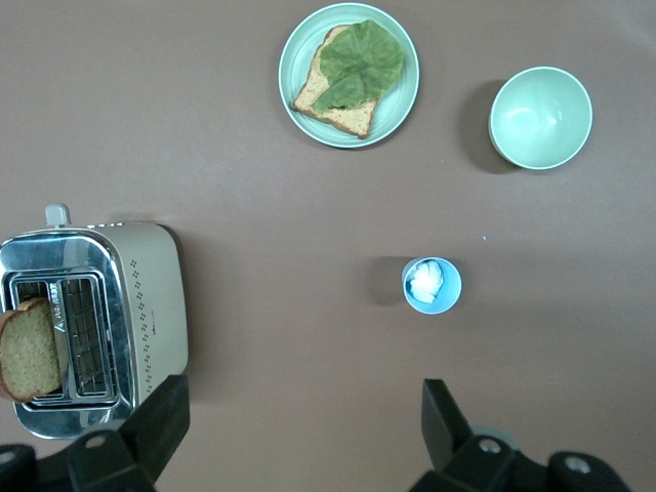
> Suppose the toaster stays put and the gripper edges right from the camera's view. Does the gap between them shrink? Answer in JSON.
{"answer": "no"}
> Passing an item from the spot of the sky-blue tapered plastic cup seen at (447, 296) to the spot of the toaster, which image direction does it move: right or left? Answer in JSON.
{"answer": "left"}
